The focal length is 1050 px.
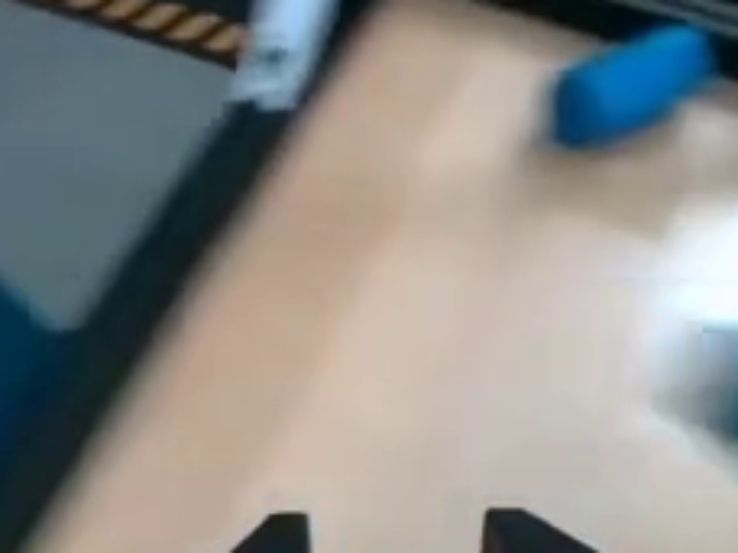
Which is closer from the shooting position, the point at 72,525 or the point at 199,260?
the point at 72,525

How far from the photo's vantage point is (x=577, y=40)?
0.465 m

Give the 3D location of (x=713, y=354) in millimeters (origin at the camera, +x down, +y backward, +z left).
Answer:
(27, -359, -114)

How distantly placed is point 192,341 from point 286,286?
0.128 feet

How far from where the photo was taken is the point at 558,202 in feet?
1.305

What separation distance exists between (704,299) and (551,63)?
0.130 m

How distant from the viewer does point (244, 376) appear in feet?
1.068

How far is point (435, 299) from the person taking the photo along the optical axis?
35.8cm

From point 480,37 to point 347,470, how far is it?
0.223 m

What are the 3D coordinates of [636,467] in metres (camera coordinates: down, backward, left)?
(0.059, -0.323, -0.081)

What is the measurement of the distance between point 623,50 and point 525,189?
7.0cm

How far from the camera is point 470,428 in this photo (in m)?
0.325

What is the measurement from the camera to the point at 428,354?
0.342 metres

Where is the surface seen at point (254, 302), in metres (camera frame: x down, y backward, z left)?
(0.009, -0.346, 0.038)

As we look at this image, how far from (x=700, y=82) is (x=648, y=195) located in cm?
7.7

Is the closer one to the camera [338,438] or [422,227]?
[338,438]

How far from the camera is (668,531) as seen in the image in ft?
1.017

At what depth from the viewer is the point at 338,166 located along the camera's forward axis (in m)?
0.394

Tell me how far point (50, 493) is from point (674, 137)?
0.279m

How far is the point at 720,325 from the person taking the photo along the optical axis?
14.46 inches

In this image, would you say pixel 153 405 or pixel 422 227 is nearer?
pixel 153 405
